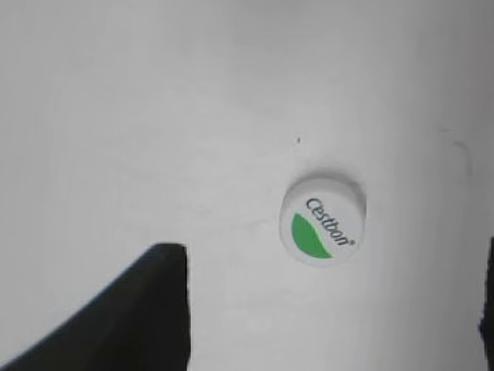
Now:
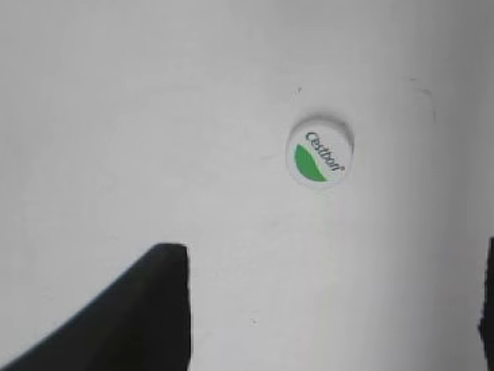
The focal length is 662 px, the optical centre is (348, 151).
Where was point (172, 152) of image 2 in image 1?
[136, 216]
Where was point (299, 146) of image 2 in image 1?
[298, 216]
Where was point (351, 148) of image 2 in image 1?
[362, 216]
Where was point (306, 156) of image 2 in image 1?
[306, 228]
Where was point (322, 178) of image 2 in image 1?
[327, 254]
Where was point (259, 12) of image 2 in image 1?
[244, 43]
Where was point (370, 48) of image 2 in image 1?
[388, 88]
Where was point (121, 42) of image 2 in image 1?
[65, 80]
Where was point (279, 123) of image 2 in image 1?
[271, 181]
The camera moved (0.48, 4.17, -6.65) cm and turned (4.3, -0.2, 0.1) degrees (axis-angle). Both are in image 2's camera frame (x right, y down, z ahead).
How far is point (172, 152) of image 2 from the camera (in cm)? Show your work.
In image 1: (136, 216)
Lens distortion: small
Corrected for the turn = (136, 216) rotated by (-4.3, 0.2, -0.1) degrees = (137, 267)
Shift in y = 267 - 152 = 115 px
Pixels from centre = 267 - 151 = 116 px
Depth = (focal length * move down - pixels from centre * move ahead) / shift = (662 * 4.17 - 116 * (-6.65)) / 115 = (2760.54 - (-771.4)) / 115 = 3531.94 / 115 = 30.7 cm
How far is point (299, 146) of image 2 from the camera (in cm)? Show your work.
In image 1: (298, 216)
Lens distortion: small
Corrected for the turn = (298, 216) rotated by (-4.3, 0.2, -0.1) degrees = (300, 267)
Shift in y = 267 - 146 = 121 px
Pixels from centre = 267 - 151 = 116 px
Depth = (focal length * move down - pixels from centre * move ahead) / shift = (662 * 4.17 - 116 * (-6.65)) / 121 = (2760.54 - (-771.4)) / 121 = 3531.94 / 121 = 29.2 cm
